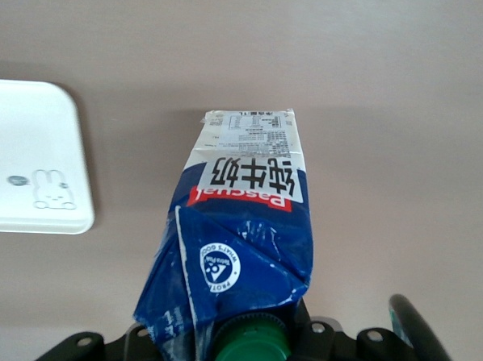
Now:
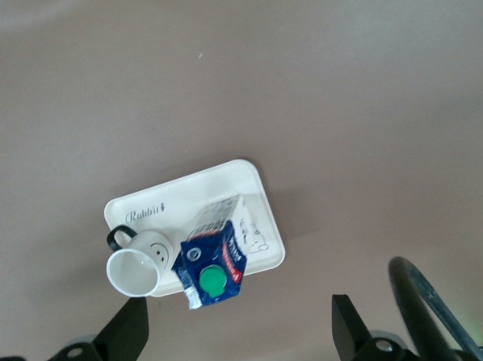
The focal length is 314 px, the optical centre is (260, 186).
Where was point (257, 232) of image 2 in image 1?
[64, 185]
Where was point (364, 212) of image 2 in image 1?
hidden
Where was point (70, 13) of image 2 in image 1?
out of view
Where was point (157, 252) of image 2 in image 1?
out of view
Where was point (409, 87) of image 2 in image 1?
[292, 74]
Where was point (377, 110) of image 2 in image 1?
[248, 88]
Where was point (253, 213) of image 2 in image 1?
[62, 159]
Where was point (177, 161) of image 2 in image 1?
out of view
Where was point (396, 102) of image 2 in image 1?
[273, 87]
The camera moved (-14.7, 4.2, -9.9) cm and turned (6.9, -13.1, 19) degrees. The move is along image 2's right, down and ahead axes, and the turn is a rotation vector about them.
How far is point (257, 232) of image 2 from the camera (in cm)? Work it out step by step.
Match in image 1: (64, 185)
Lens distortion: small
Without the rotation = (64, 185) rotated by (-6.9, 13.1, -19) degrees = (164, 268)
Parallax in x = 164 - 257 = -93 px
Pixels from centre = 164 - 260 = -96 px
Depth = (focal length · move right - pixels from centre · move ahead) / parallax = (314 · (-14.7) - (-96) · (-9.9)) / (-93) = (-4615.8 - 950.4) / (-93) = -5566.2 / (-93) = 59.9 cm
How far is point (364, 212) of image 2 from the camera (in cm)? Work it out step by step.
Match in image 1: hidden, so can't triangulate
Depth by eye ≈ 56.1 cm
